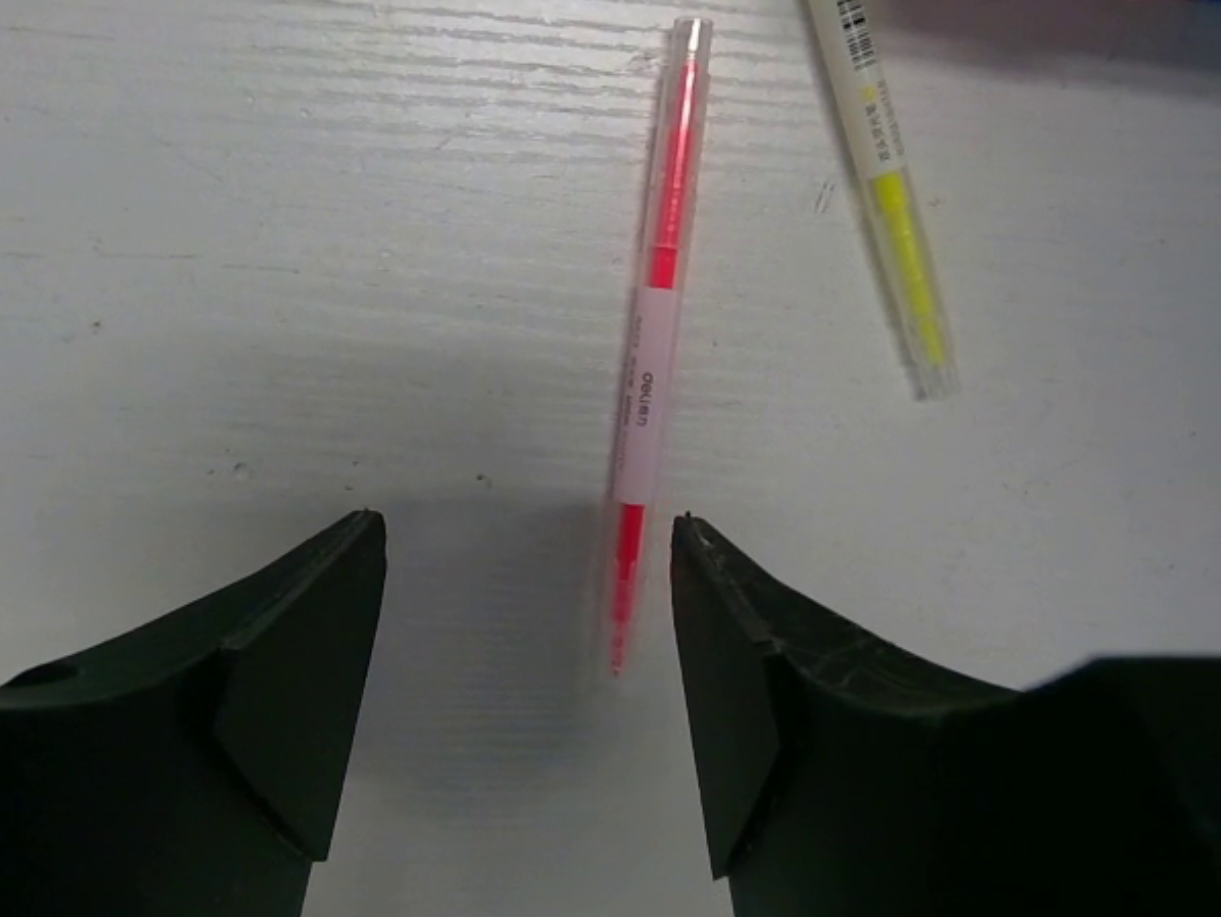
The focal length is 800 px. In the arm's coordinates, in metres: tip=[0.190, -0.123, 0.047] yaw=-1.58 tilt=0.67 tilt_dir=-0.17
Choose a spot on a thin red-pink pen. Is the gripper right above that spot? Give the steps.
Thin red-pink pen: pixel (674, 170)
Going straight down, the gripper lands at: (509, 479)
Gap right in the image ≈ 0.034 m
Gap up in the image ≈ 0.068 m
Image right, in the arm's axes = (cos(yaw), sin(yaw)) = (cos(-1.58), sin(-1.58)) = (-0.009, -1.000)
Image up, in the arm's axes = (-sin(yaw), cos(yaw)) = (1.000, -0.009)
Move = gap right × image right + gap up × image up = 0.034 × (-0.009, -1.000) + 0.068 × (1.000, -0.009) = (0.068, -0.035) m
New position = tip + move = (0.190, -0.123) + (0.068, -0.035) = (0.258, -0.158) m
Length of the move = √(0.068² + (-0.035)²) = 0.076 m
Lined up (within 0.02 m)? 0.076 ≥ 0.02, so no
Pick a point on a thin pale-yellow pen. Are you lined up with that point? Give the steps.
Thin pale-yellow pen: pixel (901, 282)
Going straight down, the gripper lands at: (509, 479)
Gap right in the image ≈ 0.088 m
Gap up in the image ≈ 0.045 m
Image right, in the arm's axes = (cos(yaw), sin(yaw)) = (cos(-1.58), sin(-1.58)) = (-0.009, -1.000)
Image up, in the arm's axes = (-sin(yaw), cos(yaw)) = (1.000, -0.009)
Move = gap right × image right + gap up × image up = 0.088 × (-0.009, -1.000) + 0.045 × (1.000, -0.009) = (0.044, -0.088) m
New position = tip + move = (0.190, -0.123) + (0.044, -0.088) = (0.234, -0.211) m
Length of the move = √(0.044² + (-0.088)²) = 0.098 m
Lined up (within 0.02 m)? 0.098 ≥ 0.02, so no
